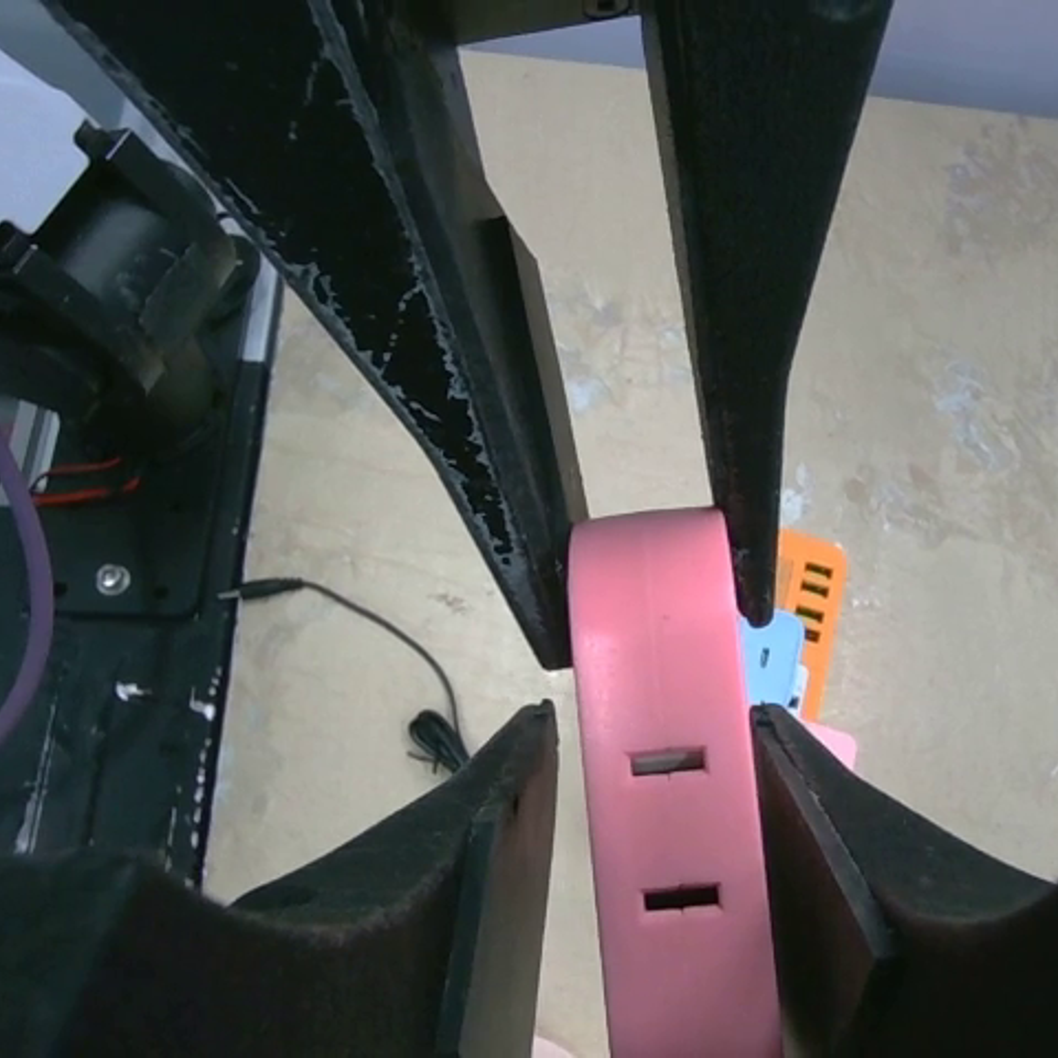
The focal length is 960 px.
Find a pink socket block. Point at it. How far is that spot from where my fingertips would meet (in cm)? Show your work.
Where the fingertips would meet: pixel (653, 712), depth ≈ 14.8 cm
Pink socket block: pixel (677, 847), depth ≈ 9.2 cm
Forward = object depth - fingertip depth = 9.2 - 14.8 = -5.6 cm
Right of the fingertips ≈ 0.3 cm
Down from the fingertips ≈ 0.3 cm
Total distance = √(forward² + right² + down²) = √((-5.6)² + 0.3² + 0.3²) = 5.6 cm
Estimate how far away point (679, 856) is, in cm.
9.2
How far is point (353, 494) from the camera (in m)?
0.448
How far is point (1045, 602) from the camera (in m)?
0.488
